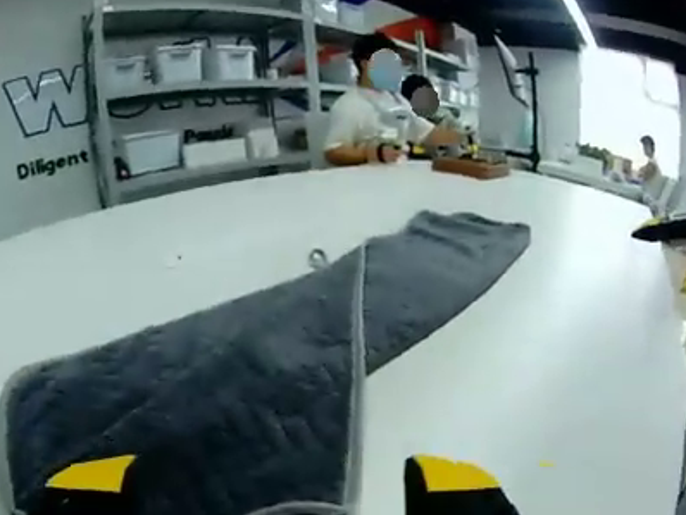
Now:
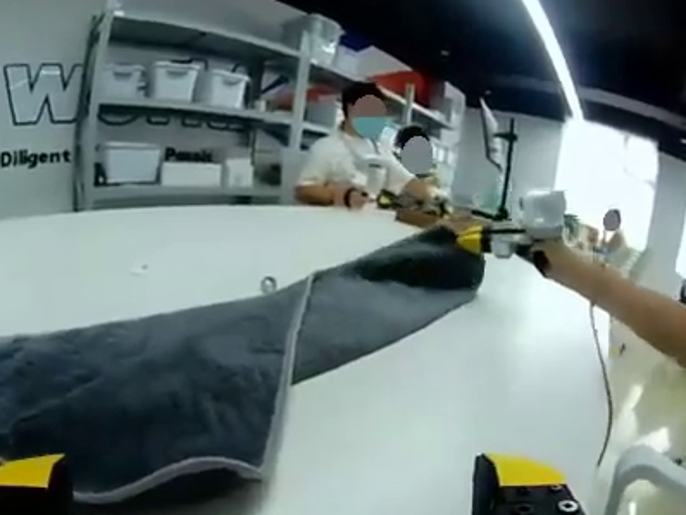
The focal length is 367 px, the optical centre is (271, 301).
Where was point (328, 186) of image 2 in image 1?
[359, 145]
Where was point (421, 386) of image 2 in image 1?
[503, 359]
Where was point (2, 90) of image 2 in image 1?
[6, 106]
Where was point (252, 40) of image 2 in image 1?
[251, 10]
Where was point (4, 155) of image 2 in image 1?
[20, 168]
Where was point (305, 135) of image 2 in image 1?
[324, 95]
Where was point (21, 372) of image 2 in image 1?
[54, 404]
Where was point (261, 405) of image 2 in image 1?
[334, 412]
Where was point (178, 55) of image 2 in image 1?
[178, 38]
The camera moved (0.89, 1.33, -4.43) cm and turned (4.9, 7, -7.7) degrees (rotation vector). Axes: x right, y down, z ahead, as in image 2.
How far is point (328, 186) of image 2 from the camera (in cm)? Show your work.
Match in image 1: (359, 145)
Lens distortion: too large to triangulate
Estimated depth ≈ 162.2 cm
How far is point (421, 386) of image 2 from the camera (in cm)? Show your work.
Match in image 1: (503, 359)
Lens distortion: too large to triangulate
Estimated depth ≈ 30.7 cm
